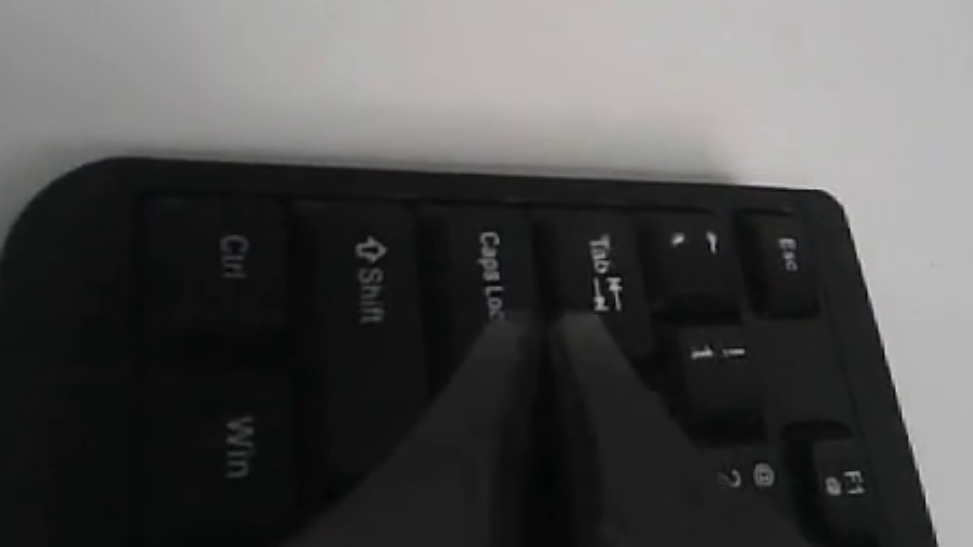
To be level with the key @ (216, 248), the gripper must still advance 3 cm.
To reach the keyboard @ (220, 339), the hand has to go left.
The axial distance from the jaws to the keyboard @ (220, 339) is 2 cm.
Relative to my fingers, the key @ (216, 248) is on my left.
